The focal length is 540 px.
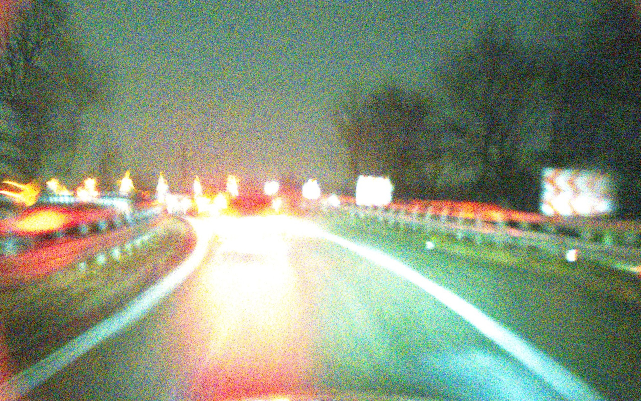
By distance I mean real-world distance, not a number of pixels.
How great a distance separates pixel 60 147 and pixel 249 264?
2097cm

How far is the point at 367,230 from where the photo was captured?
2816 cm

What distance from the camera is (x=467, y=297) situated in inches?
319

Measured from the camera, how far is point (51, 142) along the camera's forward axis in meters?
27.4

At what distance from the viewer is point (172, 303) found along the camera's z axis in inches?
308

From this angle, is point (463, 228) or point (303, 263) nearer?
point (303, 263)

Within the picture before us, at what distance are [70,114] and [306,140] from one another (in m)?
13.8

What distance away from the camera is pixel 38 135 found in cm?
2646

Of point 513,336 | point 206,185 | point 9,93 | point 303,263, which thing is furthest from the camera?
point 206,185

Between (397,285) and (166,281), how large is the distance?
4202 millimetres

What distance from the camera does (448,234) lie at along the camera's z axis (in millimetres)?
16812

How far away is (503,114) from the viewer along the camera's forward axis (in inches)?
1221

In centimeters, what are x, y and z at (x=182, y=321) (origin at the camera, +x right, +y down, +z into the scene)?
(-178, 147, 671)

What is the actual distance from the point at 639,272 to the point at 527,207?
12.5 ft

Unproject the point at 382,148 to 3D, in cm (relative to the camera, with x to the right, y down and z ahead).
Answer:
(297, -240, 2808)

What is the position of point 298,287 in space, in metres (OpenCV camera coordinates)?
(-0.46, 1.46, 9.09)

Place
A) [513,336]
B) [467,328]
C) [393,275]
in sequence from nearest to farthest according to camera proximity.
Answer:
[513,336], [467,328], [393,275]

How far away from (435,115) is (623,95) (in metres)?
15.5

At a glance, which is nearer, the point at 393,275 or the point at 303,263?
the point at 393,275

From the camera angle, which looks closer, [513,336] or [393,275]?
[513,336]

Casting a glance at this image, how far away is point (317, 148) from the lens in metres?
35.2

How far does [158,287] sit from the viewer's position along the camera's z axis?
30.3 ft

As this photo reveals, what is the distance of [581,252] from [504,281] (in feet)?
5.67
